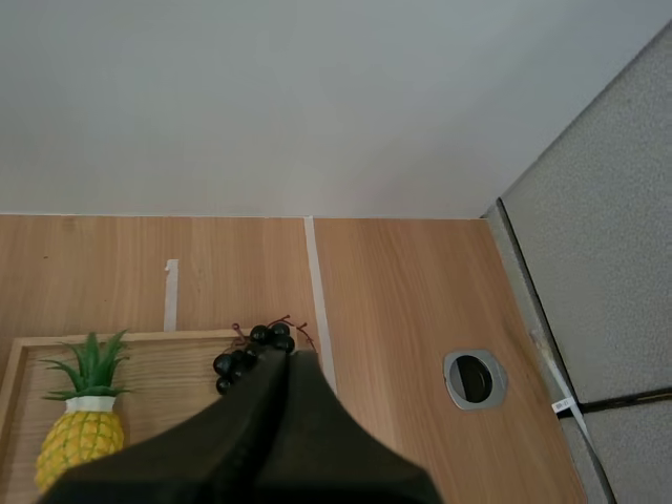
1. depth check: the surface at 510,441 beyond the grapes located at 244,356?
yes
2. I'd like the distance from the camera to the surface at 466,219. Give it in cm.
60.0 centimeters
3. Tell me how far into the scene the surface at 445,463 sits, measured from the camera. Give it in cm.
43.1 centimeters
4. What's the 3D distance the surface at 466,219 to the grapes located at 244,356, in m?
0.380 meters
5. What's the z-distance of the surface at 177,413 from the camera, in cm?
38.7 centimeters
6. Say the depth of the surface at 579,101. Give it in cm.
41.1 centimeters
